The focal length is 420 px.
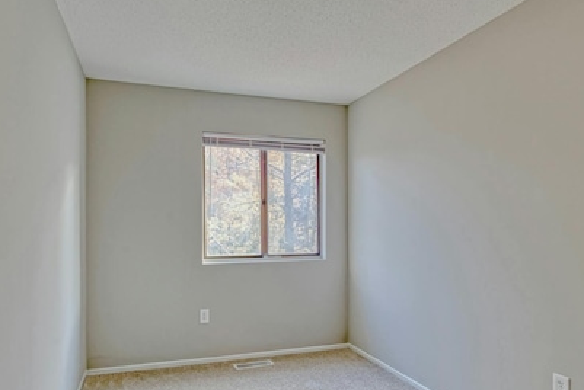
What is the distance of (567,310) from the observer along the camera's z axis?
2.03 metres

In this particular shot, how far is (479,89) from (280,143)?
181 cm

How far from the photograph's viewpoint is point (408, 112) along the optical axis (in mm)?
3293

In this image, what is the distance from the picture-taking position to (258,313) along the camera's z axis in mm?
3739

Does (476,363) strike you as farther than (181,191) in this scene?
No

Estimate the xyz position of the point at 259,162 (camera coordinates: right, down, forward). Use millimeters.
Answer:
(-303, -291, 3928)

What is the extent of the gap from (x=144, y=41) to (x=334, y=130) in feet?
6.49

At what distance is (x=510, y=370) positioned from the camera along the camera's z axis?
2312mm

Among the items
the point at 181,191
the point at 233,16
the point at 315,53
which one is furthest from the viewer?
the point at 181,191

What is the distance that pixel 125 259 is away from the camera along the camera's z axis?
3.40 metres

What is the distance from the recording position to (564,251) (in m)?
2.07

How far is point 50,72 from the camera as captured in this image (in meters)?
2.11

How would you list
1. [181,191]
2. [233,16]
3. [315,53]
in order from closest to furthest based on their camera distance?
[233,16] < [315,53] < [181,191]

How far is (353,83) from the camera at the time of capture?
3588 millimetres

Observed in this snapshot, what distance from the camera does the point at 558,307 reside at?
2073 millimetres

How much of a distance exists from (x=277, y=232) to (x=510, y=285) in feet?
6.91

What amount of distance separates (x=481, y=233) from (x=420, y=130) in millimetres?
940

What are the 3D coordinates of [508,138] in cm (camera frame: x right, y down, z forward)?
(120, -30, 241)

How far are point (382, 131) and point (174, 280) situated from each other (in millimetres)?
2176

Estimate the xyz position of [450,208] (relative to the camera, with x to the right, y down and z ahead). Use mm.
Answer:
(1041, 101, 2813)

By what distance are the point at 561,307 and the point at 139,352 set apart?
119 inches

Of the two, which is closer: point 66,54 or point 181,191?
point 66,54

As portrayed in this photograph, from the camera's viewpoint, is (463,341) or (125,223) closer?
(463,341)
